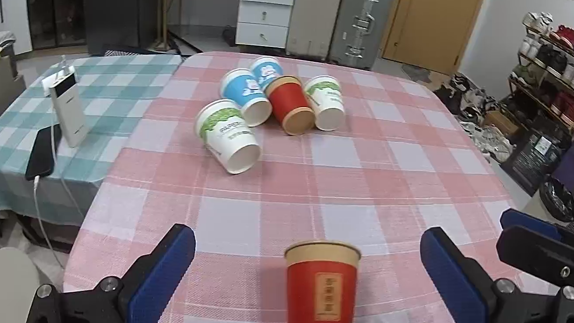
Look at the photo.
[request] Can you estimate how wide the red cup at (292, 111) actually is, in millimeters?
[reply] 60 mm
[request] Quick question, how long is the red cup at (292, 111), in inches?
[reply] 4.1 in
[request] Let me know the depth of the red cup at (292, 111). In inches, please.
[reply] 16.3 in
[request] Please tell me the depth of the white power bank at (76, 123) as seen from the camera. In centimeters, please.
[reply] 41.5 cm
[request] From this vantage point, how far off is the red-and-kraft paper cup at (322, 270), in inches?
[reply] 8.0 in
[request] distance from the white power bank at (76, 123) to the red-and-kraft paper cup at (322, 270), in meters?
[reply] 0.564 m
